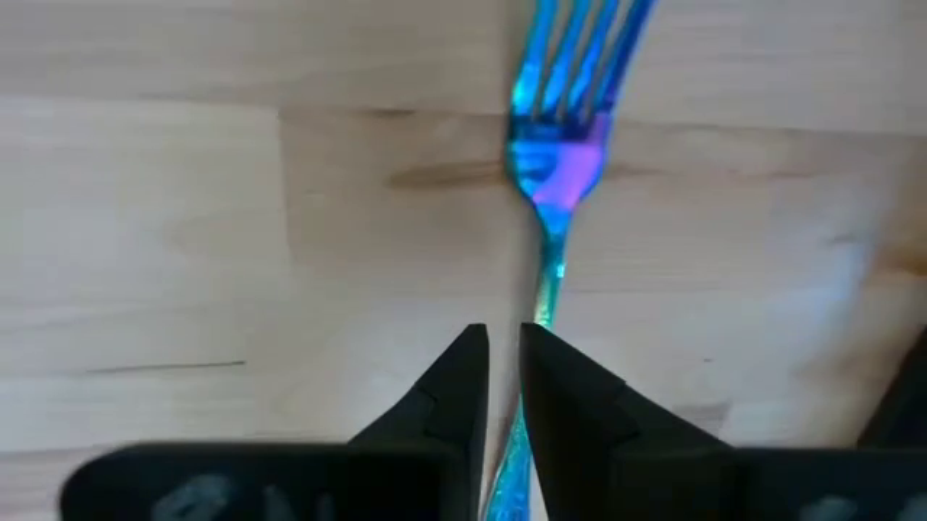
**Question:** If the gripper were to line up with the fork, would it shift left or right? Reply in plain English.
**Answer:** Pretty sure it's right.

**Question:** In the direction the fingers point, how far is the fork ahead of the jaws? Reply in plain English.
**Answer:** About 1.9cm along the axis.

